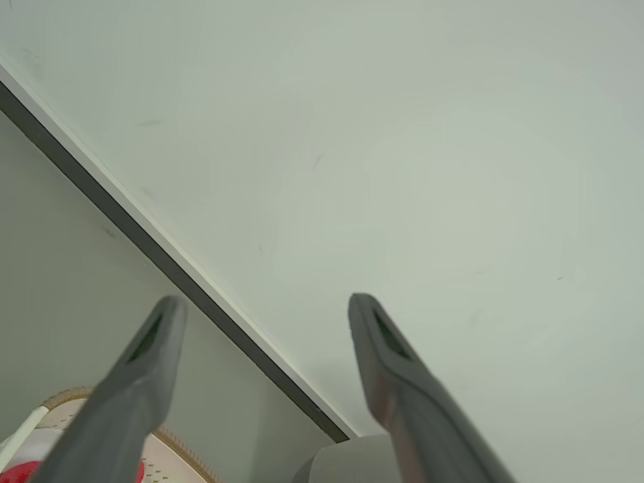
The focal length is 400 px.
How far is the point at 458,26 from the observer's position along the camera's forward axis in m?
0.571

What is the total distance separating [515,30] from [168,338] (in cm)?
63.4

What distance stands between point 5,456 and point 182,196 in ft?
1.636

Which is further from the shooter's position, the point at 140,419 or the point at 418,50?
the point at 418,50

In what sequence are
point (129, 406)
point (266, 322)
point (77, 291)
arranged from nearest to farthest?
point (129, 406)
point (77, 291)
point (266, 322)

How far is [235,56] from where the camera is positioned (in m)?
0.584

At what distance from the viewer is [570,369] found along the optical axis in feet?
2.814

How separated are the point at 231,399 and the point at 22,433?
513 mm

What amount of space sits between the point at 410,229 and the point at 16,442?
0.616 meters

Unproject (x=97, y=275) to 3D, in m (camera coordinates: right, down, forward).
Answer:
(-0.375, 0.055, 0.625)

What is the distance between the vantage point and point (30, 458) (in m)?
0.341

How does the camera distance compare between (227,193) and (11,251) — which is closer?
(11,251)

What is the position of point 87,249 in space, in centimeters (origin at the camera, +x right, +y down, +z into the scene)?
(-39.5, 1.2, 63.3)

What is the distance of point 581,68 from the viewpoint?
1.954ft

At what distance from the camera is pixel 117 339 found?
1.957 ft

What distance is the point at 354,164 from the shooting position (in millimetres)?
661

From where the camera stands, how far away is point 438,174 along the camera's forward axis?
2.190ft

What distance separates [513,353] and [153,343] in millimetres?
891

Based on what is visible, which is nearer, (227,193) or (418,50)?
(418,50)

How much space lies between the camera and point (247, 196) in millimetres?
688

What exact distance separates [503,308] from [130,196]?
2.334 feet

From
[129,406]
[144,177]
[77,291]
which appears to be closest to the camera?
[129,406]

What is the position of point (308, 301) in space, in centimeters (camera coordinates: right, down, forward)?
(-2.7, 11.9, 79.7)
